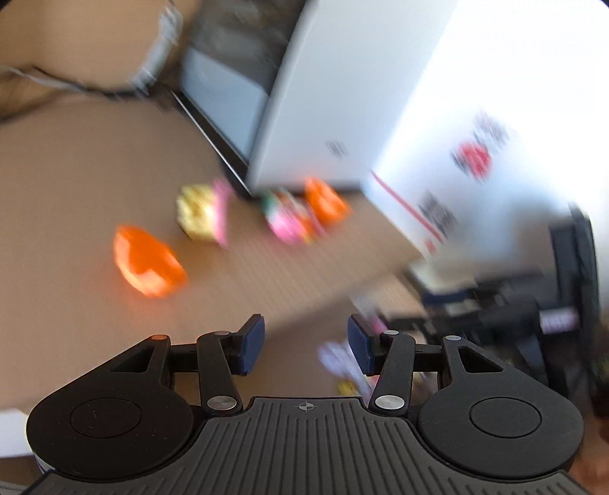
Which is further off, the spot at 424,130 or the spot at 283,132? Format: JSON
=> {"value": "spot at 424,130"}
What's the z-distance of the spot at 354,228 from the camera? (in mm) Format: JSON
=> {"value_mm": 342}
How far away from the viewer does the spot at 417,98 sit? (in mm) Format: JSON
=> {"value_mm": 284}
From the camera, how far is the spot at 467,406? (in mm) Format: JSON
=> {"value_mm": 53}
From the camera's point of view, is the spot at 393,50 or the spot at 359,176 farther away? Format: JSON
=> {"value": "spot at 359,176"}
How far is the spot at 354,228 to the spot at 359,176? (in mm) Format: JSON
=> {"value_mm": 67}
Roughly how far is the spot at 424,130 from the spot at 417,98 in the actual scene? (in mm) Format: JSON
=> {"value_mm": 42}
